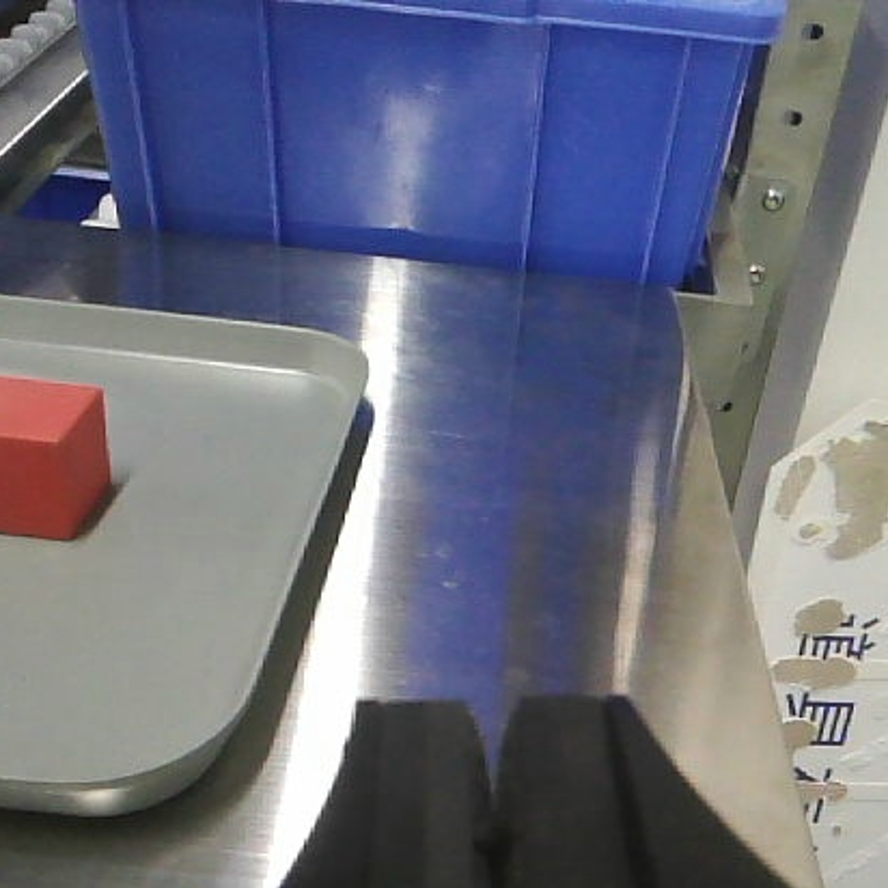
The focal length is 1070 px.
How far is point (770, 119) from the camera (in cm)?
66.5
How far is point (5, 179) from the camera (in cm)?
66.9
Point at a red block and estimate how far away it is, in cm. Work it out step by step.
Location: (24, 442)
Opposite edges: (15, 532), (32, 380)
Apparent size = √((32 - 15)² + (532 - 380)²) = 153 px
Actual size ≈ 4.7 cm
Distance from the camera = focal length × actual size / apparent size = 1070 × 4.7 / 153 = 32.9 cm
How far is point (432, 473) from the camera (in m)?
0.390
